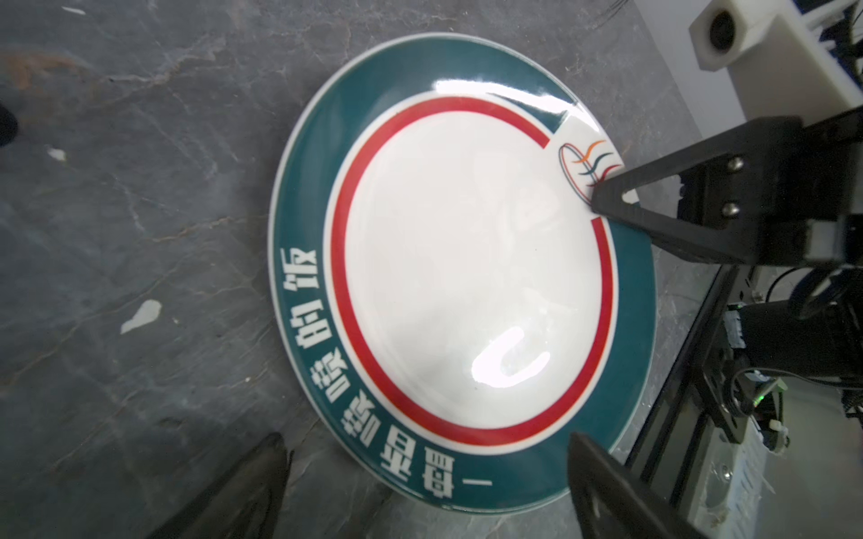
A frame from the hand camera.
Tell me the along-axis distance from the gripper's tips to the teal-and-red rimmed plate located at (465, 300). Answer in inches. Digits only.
2.4
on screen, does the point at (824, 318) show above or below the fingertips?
above
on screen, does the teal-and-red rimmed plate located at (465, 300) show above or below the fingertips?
above
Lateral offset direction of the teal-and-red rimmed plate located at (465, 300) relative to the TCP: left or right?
right
